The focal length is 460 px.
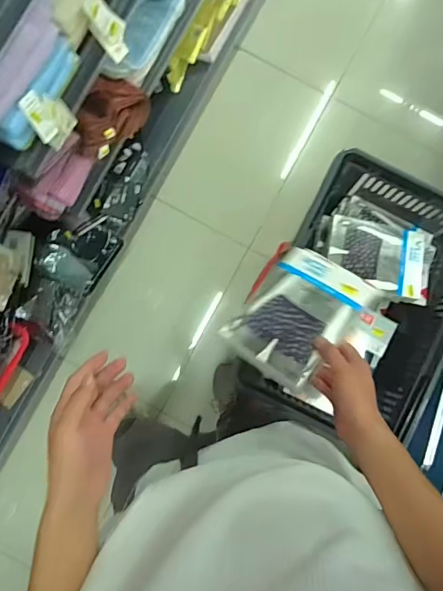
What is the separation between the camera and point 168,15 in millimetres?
1117

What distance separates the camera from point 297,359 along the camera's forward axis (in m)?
0.590

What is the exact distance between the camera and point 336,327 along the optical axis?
598 mm

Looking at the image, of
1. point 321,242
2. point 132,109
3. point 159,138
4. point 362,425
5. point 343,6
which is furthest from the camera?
point 343,6

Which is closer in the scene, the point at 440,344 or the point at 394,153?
the point at 440,344

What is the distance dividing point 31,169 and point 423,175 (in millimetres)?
1612

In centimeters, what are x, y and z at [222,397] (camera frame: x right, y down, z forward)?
(0.2, 33.6, 150.0)

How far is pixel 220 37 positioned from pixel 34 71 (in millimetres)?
959

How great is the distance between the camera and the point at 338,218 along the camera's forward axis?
2.956 ft

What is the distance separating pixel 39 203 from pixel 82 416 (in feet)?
2.368

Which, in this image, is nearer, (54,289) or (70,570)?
(70,570)

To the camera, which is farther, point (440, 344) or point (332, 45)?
point (332, 45)

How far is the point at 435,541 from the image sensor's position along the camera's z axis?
1.495 feet

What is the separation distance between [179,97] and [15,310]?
83.9 cm

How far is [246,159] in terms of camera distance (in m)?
2.184

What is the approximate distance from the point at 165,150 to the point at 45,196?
21.98 inches

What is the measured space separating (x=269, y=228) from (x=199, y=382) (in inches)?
23.41

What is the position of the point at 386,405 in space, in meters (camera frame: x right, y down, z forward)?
(0.373, 0.248, 1.029)

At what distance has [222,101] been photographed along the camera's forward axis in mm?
2036

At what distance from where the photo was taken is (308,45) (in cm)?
192.3

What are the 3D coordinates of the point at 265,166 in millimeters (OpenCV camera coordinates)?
(214, -627, 2222)

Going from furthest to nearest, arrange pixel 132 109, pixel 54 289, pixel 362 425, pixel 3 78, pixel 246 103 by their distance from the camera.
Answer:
pixel 246 103, pixel 54 289, pixel 132 109, pixel 3 78, pixel 362 425

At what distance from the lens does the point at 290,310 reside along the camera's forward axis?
62.5 cm
